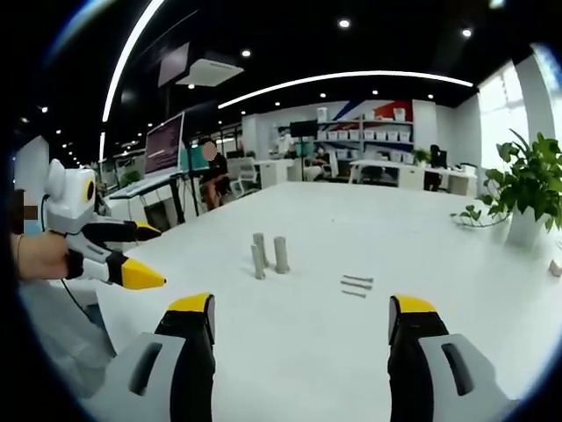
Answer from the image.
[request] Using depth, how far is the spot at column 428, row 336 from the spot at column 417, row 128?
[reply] About 5.55 meters.
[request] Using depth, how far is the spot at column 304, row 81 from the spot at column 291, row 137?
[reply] About 1.44 meters.
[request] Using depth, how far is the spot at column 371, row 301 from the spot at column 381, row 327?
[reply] About 0.05 meters.
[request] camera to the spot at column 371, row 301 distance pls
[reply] About 0.23 meters.
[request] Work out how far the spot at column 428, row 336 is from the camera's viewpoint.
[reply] About 0.07 meters.
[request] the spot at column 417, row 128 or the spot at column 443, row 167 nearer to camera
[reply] The spot at column 443, row 167.
